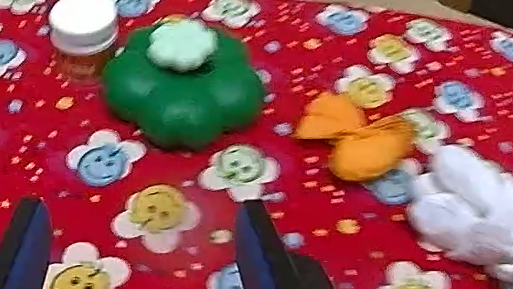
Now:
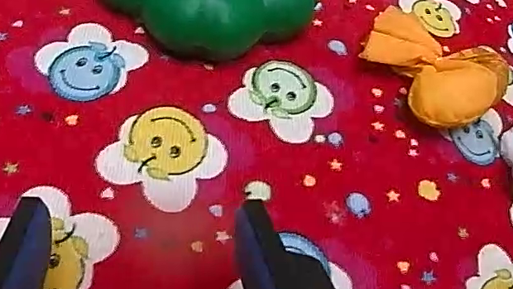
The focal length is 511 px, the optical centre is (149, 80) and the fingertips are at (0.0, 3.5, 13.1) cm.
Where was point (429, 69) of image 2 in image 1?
[349, 139]
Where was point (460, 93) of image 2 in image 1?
[368, 156]
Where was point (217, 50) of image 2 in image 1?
[191, 143]
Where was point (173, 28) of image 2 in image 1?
[159, 130]
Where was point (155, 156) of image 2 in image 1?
[151, 218]
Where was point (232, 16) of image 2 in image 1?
[198, 118]
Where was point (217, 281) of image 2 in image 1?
out of view
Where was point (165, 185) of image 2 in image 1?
[157, 236]
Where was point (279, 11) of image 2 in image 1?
[231, 111]
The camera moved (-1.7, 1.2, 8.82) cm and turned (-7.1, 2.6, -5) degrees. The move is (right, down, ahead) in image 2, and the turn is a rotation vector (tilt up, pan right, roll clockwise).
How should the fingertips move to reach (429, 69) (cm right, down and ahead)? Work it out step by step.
Match in image 1: (349, 139)
Lens distortion: too large to triangulate
Depth ≈ 17.7 cm
Right of the camera ≈ 10.9 cm
Down from the camera ≈ -0.4 cm
Offset = (right, down, depth) − fingertips = (10.9, -0.4, 17.7) − (0.0, 3.5, 13.1) = (10.9, -3.9, 4.6) cm
Would the fingertips close on that exact spot? no
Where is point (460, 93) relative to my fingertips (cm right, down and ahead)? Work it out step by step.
Match in image 1: (368, 156)
Lens distortion: too large to triangulate
Depth ≈ 16.8 cm
Right of the camera ≈ 11.8 cm
Down from the camera ≈ 0.5 cm
Offset = (right, down, depth) − fingertips = (11.8, 0.5, 16.8) − (0.0, 3.5, 13.1) = (11.8, -3.0, 3.7) cm
Would the fingertips close on that exact spot? no
